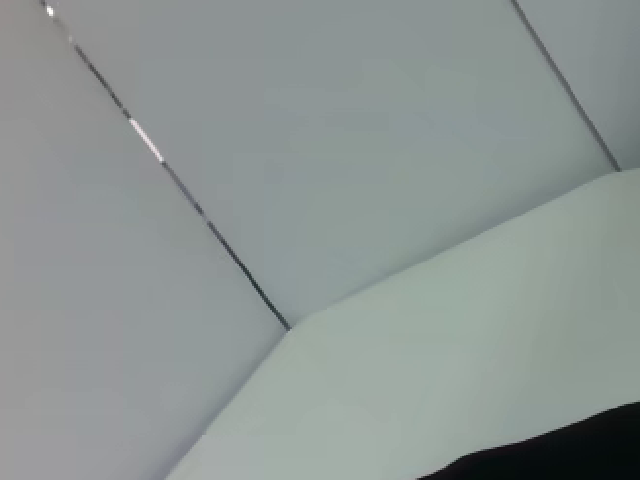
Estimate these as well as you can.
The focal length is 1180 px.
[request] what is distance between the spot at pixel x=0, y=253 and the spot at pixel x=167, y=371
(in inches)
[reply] 7.4 in
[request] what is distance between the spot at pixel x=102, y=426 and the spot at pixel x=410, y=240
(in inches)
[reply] 12.8 in
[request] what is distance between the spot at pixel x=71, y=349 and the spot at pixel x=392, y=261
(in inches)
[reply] 12.1 in
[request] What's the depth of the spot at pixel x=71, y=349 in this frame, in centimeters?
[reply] 104.6 cm
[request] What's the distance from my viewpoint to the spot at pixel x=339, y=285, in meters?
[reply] 1.178 m
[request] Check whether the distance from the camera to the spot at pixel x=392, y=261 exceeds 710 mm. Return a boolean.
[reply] true
